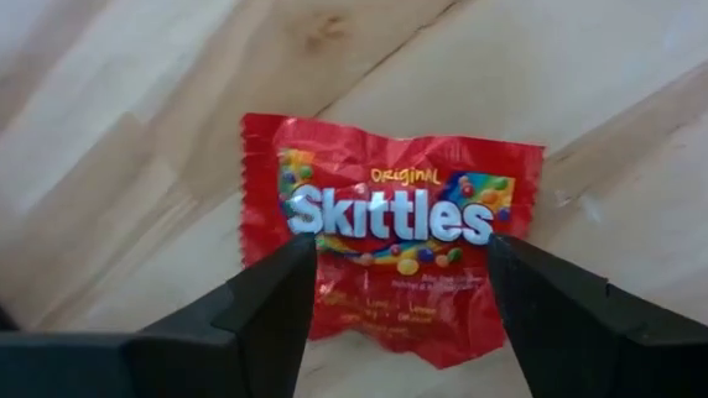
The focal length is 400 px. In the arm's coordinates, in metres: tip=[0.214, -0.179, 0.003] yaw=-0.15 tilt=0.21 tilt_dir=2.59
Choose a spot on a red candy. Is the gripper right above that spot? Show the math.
Red candy: at (376, 192)
Going straight down, the gripper lands at: (404, 249)
Gap right in the picture ~ -0.007 m
Gap up in the picture ~ 0.016 m
Picture right, in the arm's axes = (cos(yaw), sin(yaw)) = (cos(-0.15), sin(-0.15)) = (0.989, -0.149)
Picture up, in the arm's axes = (-sin(yaw), cos(yaw)) = (0.149, 0.989)
Move = gap right * picture right + gap up * picture up = -0.007 * (0.989, -0.149) + 0.016 * (0.149, 0.989) = (-0.005, 0.017) m
Goal = tip + move = (0.214, -0.179) + (-0.005, 0.017) = (0.209, -0.162) m
Length of the move = sqrt((-0.005)**2 + 0.017**2) = 0.018 m
Lined up (within 0.02 m)? 0.018 < 0.02, so yes
